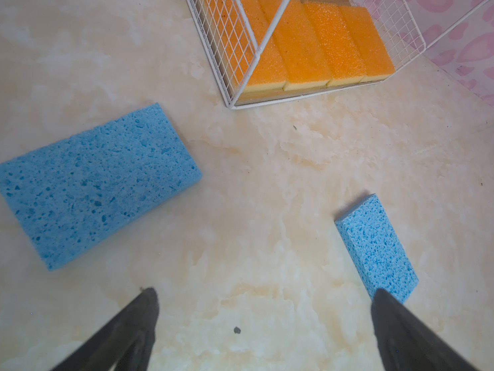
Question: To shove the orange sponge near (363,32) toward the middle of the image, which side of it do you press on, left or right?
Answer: right

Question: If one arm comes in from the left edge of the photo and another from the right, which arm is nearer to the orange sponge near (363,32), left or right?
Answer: right

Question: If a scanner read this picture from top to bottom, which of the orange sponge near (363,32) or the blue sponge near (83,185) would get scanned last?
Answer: the blue sponge

